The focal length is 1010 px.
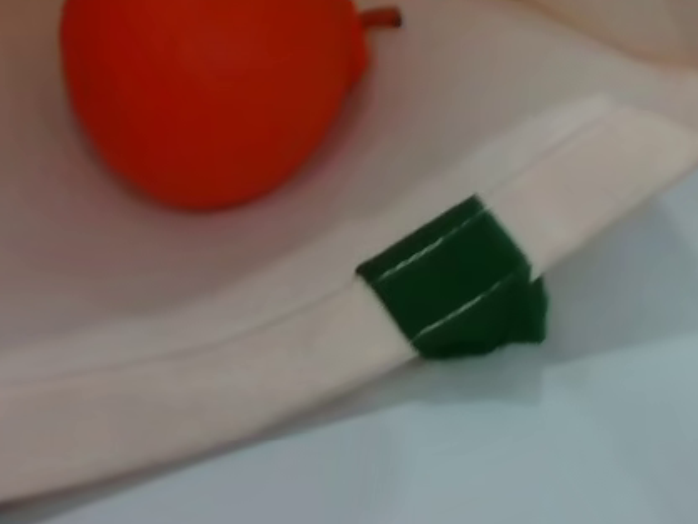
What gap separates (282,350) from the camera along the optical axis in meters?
0.285

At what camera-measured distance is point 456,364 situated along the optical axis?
0.295m

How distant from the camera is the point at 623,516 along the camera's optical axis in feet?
0.894

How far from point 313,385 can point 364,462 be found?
0.083 feet

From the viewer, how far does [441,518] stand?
0.266 m

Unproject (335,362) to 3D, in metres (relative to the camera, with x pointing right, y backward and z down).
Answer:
(-0.004, -0.283, 0.028)

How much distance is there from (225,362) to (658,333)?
0.432 ft

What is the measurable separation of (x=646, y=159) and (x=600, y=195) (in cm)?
1.8

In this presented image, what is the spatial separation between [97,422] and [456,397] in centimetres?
9.9

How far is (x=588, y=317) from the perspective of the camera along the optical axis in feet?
1.020

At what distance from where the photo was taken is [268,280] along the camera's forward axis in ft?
0.990

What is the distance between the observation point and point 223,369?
0.280m

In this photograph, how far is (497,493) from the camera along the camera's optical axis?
0.892 ft

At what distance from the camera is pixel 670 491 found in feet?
0.915

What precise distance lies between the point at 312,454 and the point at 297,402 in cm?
1.5

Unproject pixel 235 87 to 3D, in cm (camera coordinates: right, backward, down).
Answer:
(-3.3, -29.3, -5.0)

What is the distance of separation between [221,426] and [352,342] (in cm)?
4.4

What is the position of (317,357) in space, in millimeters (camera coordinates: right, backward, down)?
(-9, -283, 27)
